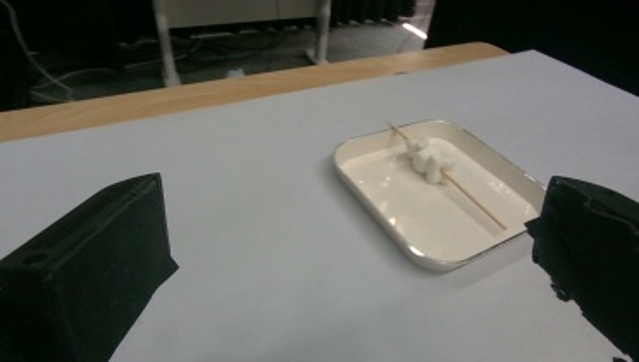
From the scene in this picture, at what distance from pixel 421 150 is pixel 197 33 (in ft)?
6.309

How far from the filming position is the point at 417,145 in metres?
0.341

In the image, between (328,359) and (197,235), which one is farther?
(197,235)

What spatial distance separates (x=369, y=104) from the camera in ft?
1.438

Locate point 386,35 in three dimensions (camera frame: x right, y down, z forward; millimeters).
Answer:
(423, -920, 2345)

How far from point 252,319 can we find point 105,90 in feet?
5.209

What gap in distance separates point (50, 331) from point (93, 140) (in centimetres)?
34.3

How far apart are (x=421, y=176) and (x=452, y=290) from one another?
0.117 metres

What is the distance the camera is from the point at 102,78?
5.170 ft

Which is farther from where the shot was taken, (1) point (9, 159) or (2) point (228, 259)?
(1) point (9, 159)

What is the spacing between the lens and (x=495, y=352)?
224 millimetres

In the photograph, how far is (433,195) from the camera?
323 millimetres

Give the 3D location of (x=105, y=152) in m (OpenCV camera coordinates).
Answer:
(-0.193, -0.026, 0.334)

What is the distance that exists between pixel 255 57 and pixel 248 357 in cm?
182.4

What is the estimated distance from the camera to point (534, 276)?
0.268 metres

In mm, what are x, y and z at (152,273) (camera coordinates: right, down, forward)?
(-37, 21, 83)

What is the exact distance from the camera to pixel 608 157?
39.2cm

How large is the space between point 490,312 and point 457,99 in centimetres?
29.6

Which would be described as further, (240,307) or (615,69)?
(615,69)

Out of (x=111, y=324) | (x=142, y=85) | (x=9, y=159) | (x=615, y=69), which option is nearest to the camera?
(x=111, y=324)

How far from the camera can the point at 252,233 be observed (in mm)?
278

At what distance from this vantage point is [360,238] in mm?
283

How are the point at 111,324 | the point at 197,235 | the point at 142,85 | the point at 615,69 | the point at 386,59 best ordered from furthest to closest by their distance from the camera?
the point at 142,85, the point at 615,69, the point at 386,59, the point at 197,235, the point at 111,324
